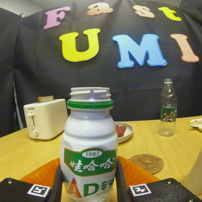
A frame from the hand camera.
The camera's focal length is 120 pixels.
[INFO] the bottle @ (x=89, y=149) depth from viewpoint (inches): 3.3
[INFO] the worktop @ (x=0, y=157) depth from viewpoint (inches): 9.0
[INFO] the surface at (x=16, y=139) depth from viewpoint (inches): 15.2
